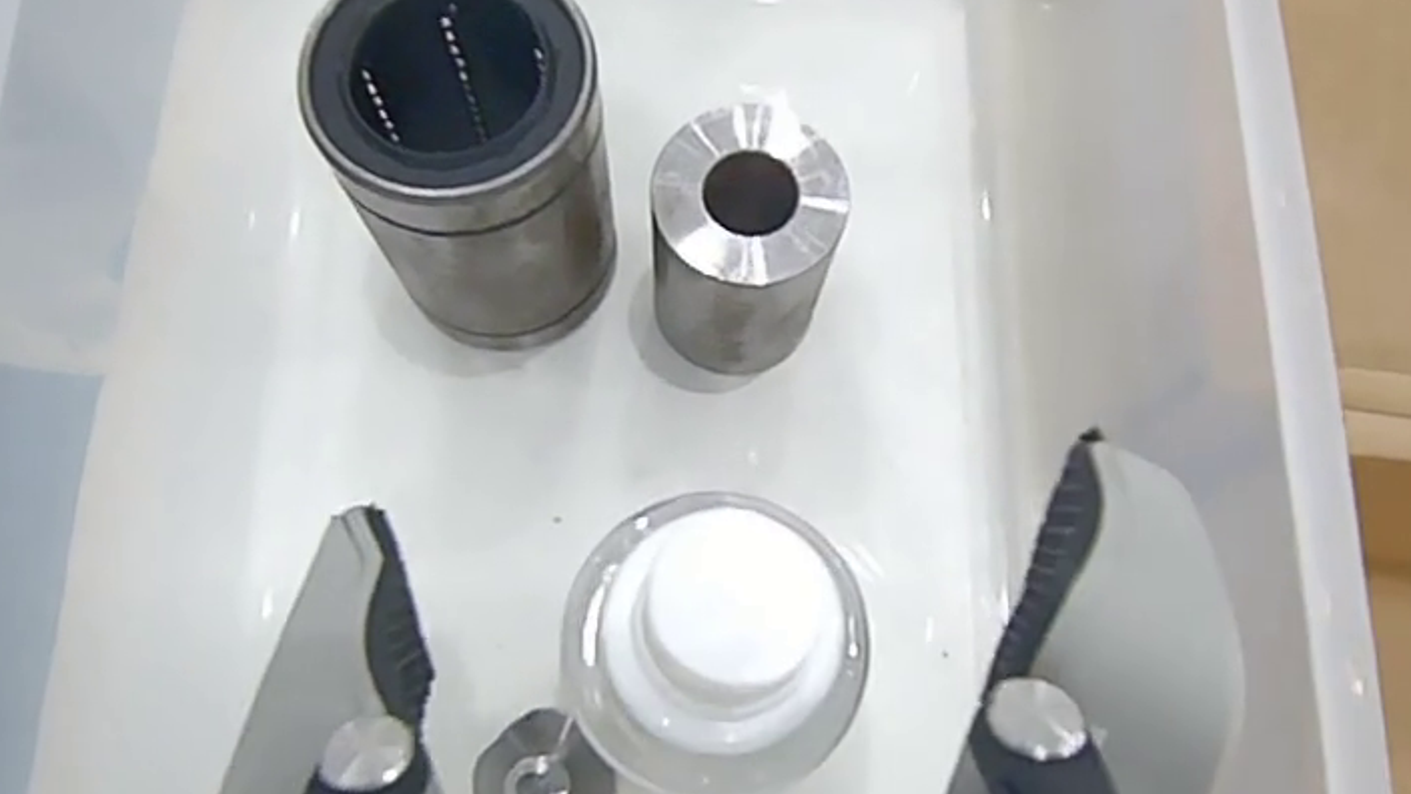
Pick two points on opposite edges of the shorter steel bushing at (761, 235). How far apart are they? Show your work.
Actual size ≈ 3.6 cm
Edges: (652, 238), (843, 234)
Apparent size = √((843 − 652)² + (238 − 234)²) = 191 px
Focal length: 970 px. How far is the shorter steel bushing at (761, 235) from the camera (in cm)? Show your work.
Depth = focal length × actual size ÷ apparent size = 970 × 3.6 ÷ 191 = 18.3 cm
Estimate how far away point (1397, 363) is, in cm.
23.7
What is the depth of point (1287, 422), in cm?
13.1
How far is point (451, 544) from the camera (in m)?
0.221
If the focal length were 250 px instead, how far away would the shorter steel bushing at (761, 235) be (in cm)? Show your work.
Depth = focal length × actual size ÷ apparent size = 250 × 3.6 ÷ 191 = 4.7 cm
